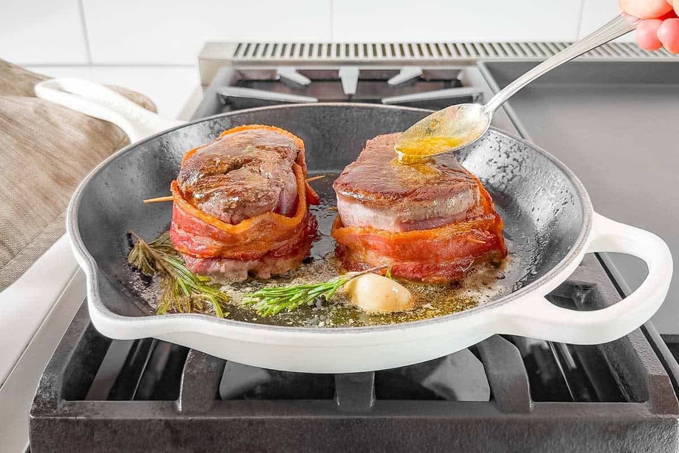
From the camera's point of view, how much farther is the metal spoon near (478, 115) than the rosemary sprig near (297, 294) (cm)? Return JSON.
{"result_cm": 9.5}

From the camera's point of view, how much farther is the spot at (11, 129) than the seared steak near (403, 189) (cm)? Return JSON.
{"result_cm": 10.4}

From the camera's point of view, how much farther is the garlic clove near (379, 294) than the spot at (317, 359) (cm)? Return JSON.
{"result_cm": 6.4}

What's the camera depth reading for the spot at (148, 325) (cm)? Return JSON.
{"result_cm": 35.3}

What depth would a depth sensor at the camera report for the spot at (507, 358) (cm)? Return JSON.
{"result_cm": 39.3}

